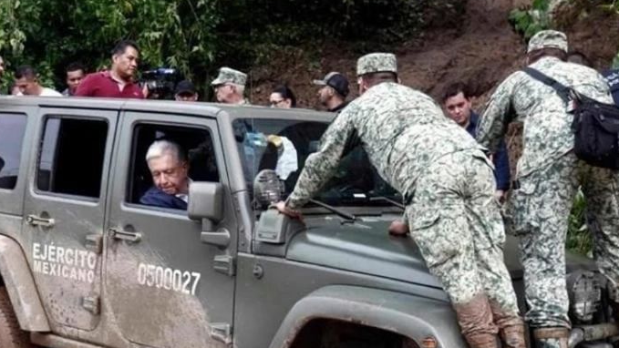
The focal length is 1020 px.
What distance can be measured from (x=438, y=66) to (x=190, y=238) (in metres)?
7.29

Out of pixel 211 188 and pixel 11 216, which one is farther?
pixel 11 216

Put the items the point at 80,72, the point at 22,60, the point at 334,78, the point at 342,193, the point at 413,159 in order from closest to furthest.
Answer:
the point at 413,159 → the point at 342,193 → the point at 334,78 → the point at 80,72 → the point at 22,60

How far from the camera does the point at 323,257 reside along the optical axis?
4.38m

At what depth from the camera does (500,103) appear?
477 cm

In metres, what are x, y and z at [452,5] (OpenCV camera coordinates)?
(1.91, -2.26, 13.68)

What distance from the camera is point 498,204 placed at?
169 inches

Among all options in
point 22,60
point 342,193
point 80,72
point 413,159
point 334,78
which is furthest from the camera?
point 22,60

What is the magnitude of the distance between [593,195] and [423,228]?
1.04 m

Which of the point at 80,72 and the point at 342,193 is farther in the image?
the point at 80,72

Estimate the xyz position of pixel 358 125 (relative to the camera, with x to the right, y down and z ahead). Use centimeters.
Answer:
(21, -21, 445)

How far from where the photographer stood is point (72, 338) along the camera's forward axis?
5417mm

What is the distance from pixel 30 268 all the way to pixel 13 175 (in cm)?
56

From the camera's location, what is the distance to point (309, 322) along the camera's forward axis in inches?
169

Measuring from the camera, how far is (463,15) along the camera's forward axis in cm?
1343

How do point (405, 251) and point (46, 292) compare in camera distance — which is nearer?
point (405, 251)

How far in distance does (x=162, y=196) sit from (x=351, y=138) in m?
1.11

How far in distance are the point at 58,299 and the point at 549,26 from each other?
5.93 meters

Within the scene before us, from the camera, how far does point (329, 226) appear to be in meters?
4.66

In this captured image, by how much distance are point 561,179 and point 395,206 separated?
926mm

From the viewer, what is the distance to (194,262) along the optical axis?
4783 mm

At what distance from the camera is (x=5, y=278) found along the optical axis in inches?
221

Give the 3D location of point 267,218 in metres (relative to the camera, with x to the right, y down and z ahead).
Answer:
(-0.19, 0.20, 4.52)
